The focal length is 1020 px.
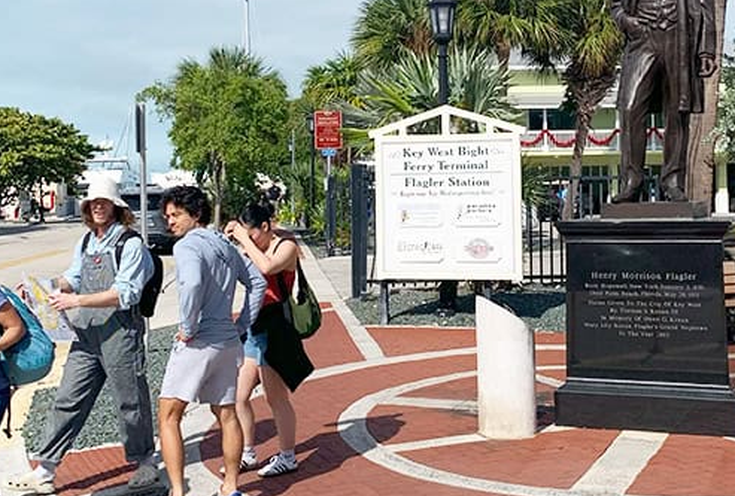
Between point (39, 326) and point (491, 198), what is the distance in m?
7.36

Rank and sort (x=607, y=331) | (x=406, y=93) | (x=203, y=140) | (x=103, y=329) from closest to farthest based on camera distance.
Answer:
1. (x=103, y=329)
2. (x=607, y=331)
3. (x=406, y=93)
4. (x=203, y=140)

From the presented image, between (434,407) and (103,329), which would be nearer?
(103,329)

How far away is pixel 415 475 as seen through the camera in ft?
19.8

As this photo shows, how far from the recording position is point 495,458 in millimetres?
6392

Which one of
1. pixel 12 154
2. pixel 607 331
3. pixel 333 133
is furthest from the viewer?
pixel 12 154

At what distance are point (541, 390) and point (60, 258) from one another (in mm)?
21772

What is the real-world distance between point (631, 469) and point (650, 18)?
10.8 ft

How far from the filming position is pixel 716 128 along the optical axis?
668 inches

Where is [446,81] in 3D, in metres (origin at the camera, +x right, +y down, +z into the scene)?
(1.02, -2.16, 13.09)

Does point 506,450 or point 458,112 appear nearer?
point 506,450

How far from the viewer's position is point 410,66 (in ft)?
49.6

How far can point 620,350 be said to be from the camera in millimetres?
6986

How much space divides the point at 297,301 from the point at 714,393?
9.33 feet

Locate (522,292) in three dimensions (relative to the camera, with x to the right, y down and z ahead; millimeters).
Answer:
(2300, 663, 15078)

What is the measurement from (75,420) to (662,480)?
333 cm

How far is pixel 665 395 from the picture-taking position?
6.81m

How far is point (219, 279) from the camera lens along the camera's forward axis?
208 inches

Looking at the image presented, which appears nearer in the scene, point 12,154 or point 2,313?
point 2,313

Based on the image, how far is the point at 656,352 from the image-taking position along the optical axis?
6.88 metres

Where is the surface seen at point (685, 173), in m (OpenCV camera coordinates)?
(2.35, -0.55, 7.45)

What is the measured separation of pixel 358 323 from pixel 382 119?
12.3ft

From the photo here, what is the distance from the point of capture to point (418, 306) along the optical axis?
14.3 metres
